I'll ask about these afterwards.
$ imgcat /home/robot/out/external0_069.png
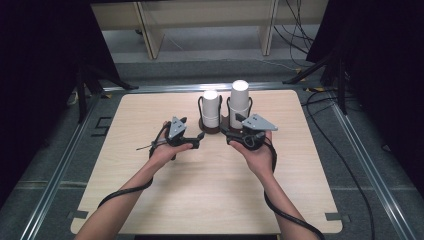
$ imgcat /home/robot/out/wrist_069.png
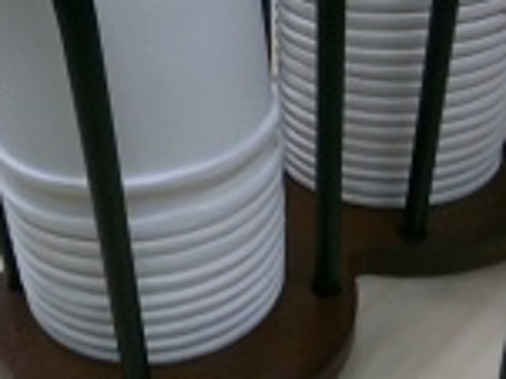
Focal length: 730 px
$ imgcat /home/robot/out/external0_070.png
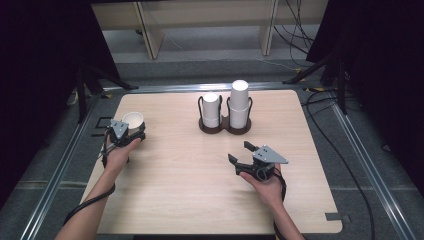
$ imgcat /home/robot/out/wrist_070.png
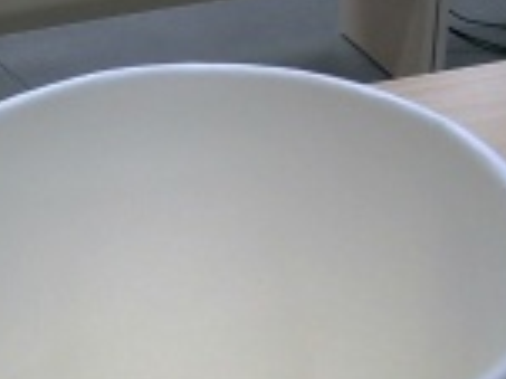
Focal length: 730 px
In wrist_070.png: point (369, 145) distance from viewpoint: 9.3cm.
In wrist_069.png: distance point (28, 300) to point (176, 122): 7.7cm.
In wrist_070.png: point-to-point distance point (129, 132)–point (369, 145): 3.1cm.
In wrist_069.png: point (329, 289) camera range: 20.7cm.
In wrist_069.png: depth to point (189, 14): 14.8cm.
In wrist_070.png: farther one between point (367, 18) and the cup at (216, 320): Point (367, 18).
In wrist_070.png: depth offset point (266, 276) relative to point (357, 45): -209.5cm.
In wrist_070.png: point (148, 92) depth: 9.6cm.
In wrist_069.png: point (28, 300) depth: 19.7cm.
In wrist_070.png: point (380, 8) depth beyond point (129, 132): 189.4cm.
